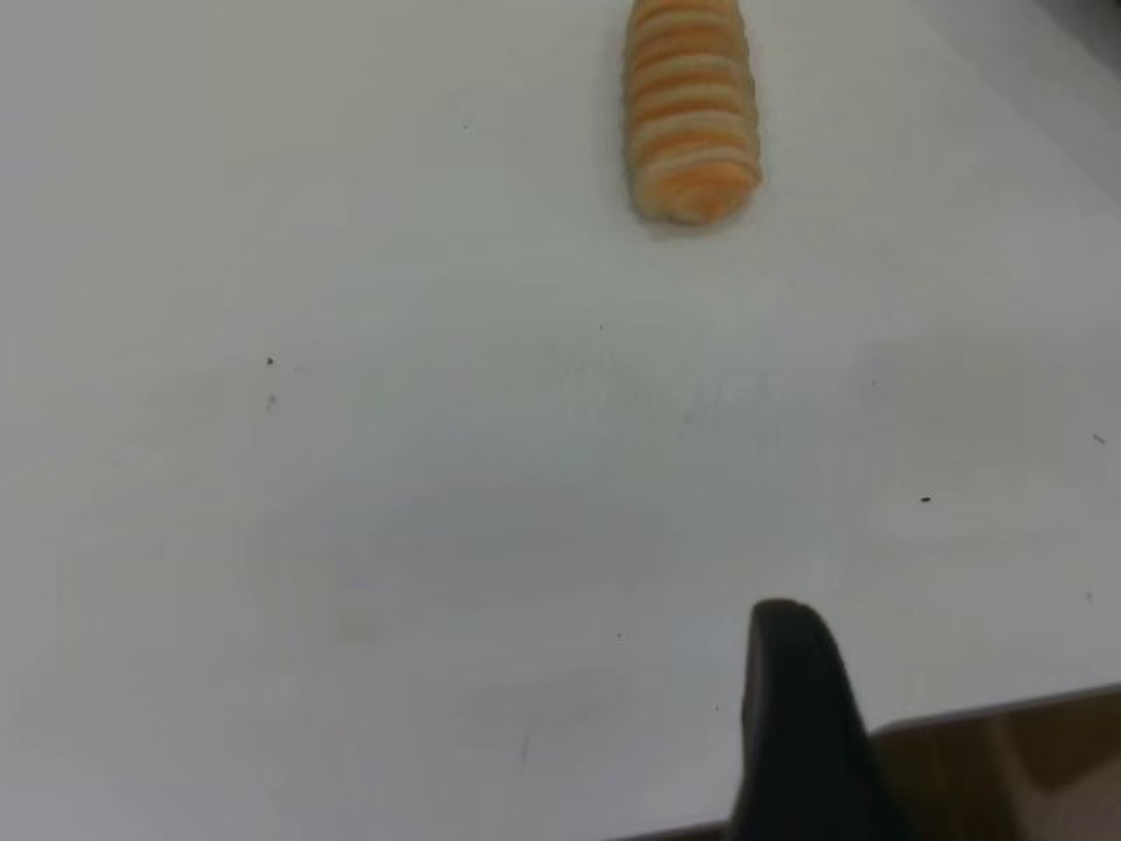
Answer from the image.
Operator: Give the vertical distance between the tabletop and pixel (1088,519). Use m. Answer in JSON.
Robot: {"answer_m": 0.000}
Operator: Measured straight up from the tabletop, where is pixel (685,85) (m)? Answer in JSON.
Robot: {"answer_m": 0.038}
